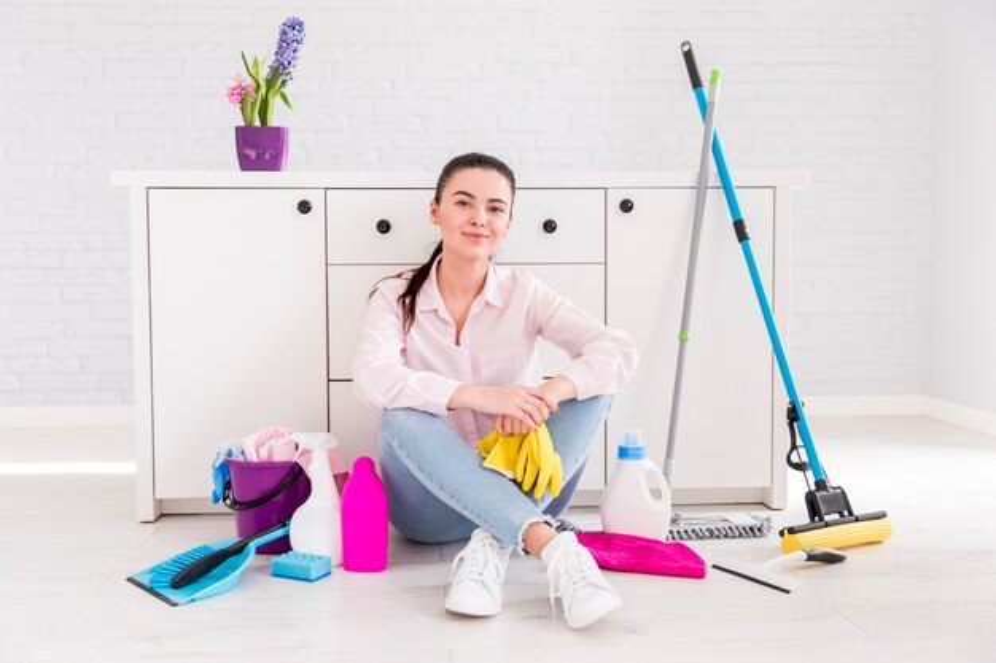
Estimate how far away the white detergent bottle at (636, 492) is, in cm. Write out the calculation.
Edge pixels: (636, 431), (636, 536)
Real span ≈ 22.0 cm
Span in the image = 536 − 431 = 105 px
Focal length ≈ 970 px
Depth = focal length × real span ÷ span in the image = 970 × 22.0 ÷ 105 = 203.2 cm
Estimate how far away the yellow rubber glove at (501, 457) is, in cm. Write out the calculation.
Edge pixels: (519, 434), (511, 478)
Real span ≈ 8.4 cm
Span in the image = √((519 − 511)² + (478 − 434)²) = 45 px
Depth = focal length × real span ÷ span in the image = 970 × 8.4 ÷ 45 = 181.1 cm
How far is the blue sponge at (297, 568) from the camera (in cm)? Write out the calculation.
Edge pixels: (271, 562), (332, 570)
Real span ≈ 11.8 cm
Span in the image = √((332 − 271)² + (570 − 562)²) = 62 px
Depth = focal length × real span ÷ span in the image = 970 × 11.8 ÷ 62 = 184.6 cm
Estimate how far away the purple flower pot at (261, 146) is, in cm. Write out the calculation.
Edge pixels: (235, 146), (288, 146)
Real span ≈ 12.9 cm
Span in the image = 288 − 235 = 53 px
Depth = focal length × real span ÷ span in the image = 970 × 12.9 ÷ 53 = 236.1 cm
